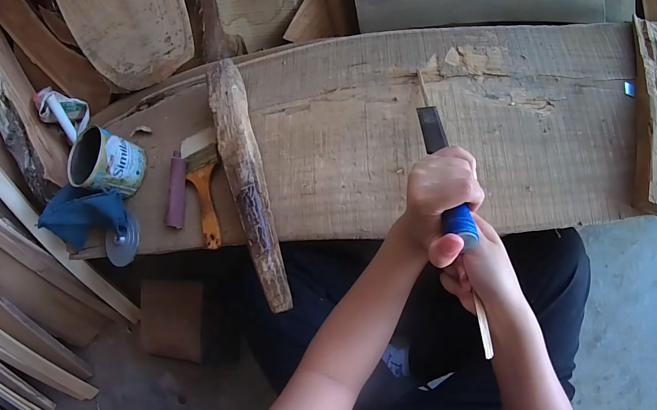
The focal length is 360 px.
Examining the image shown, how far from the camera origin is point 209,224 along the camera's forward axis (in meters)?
0.510

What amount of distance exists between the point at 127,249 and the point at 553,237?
2.272 ft

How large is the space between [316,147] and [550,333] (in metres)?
0.425

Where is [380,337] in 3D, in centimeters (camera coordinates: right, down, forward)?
(5.5, 14.6, 37.2)

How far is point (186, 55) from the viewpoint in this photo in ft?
2.028

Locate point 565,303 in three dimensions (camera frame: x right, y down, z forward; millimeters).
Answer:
(335, 134, 412)

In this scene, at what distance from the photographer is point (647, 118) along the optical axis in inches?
13.76

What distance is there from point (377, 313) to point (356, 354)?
0.176 ft

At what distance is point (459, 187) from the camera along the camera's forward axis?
0.912 ft

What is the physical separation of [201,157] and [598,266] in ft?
2.682

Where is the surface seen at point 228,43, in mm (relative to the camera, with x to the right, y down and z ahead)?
(-203, -320, 636)

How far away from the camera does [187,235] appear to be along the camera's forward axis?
20.79 inches

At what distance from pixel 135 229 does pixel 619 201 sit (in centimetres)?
75.2

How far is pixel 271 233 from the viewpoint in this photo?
0.455 m

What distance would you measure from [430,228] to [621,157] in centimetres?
34.4

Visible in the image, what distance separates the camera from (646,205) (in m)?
0.332

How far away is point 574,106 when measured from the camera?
412 millimetres

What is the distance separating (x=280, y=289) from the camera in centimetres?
43.7
